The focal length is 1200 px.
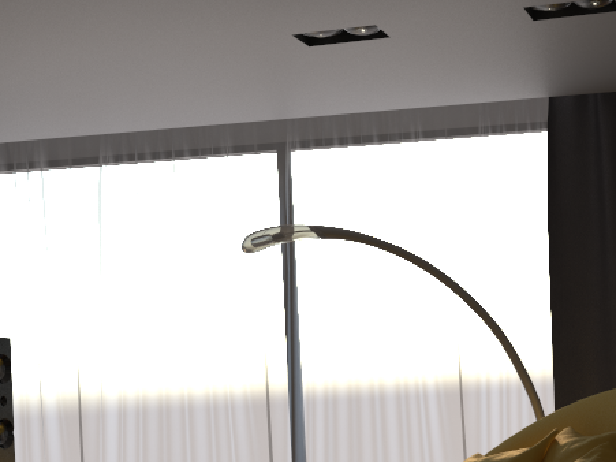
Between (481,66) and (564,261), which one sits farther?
(564,261)

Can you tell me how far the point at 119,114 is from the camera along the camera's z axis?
6.42 metres

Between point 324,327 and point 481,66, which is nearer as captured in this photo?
point 481,66

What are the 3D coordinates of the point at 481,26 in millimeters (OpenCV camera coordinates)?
(706, -839, 4975)

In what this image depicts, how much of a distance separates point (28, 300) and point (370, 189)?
2095 mm

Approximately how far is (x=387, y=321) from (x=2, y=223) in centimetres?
231

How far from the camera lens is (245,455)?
6.90 metres

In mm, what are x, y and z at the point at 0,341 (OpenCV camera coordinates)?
(-941, 354, 4077)

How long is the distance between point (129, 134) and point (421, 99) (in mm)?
1956

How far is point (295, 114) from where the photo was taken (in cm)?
645

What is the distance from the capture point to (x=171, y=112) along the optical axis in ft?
21.0

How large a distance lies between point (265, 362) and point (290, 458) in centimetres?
55

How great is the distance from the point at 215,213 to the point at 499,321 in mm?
1745

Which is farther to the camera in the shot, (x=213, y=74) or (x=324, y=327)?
(x=324, y=327)

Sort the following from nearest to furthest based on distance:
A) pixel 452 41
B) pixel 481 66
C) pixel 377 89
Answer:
pixel 452 41 < pixel 481 66 < pixel 377 89

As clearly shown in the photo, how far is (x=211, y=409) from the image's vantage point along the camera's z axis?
7.03 m

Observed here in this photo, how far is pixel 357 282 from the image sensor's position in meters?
6.84

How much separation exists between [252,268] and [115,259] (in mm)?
813

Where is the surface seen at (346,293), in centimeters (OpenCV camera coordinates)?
(21, 35, 687)

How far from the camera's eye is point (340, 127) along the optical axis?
700cm

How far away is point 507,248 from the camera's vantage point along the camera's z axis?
660 cm

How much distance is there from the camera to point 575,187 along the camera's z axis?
6.20m

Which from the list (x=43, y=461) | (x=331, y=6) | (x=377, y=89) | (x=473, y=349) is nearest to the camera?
(x=331, y=6)
